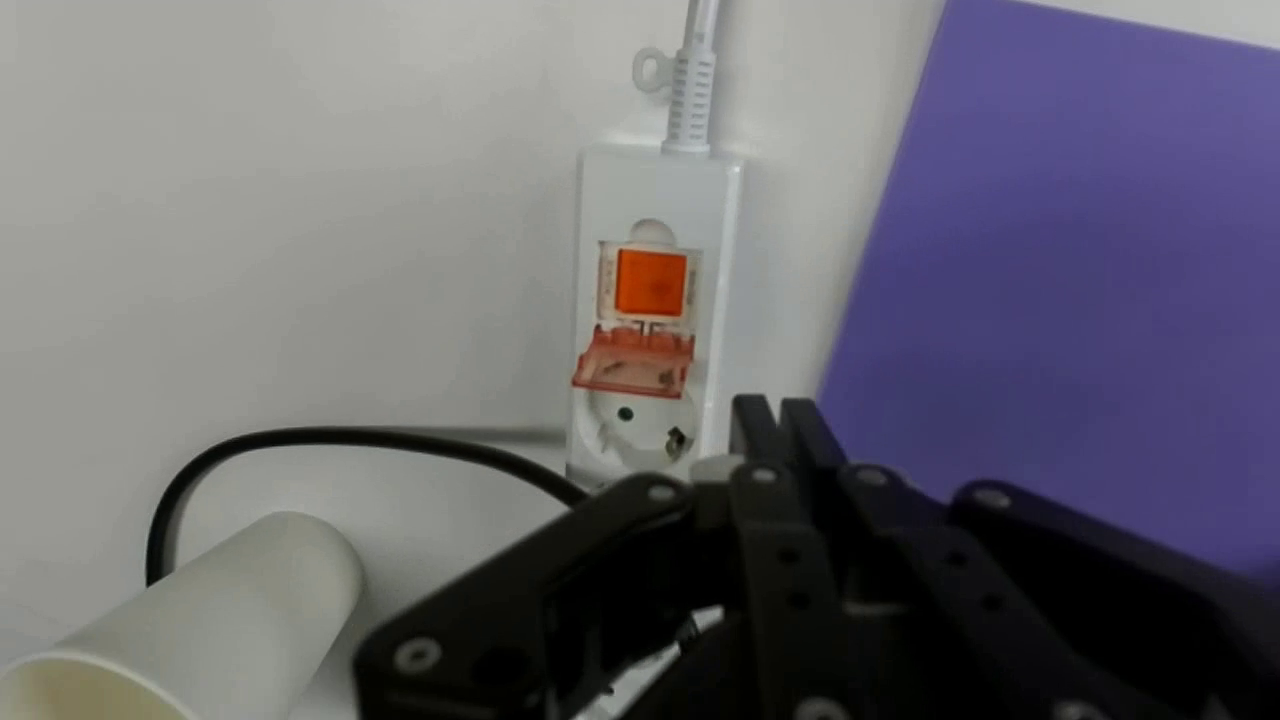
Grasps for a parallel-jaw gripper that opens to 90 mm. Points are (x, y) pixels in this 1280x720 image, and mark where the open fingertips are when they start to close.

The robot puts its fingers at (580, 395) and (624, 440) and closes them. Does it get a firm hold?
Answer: No

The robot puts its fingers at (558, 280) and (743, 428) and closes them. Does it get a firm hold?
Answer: Yes

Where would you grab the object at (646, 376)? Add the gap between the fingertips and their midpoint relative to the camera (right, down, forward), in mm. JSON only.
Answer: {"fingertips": [[550, 365], [653, 469]], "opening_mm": 56, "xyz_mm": [-16, 21, 277]}

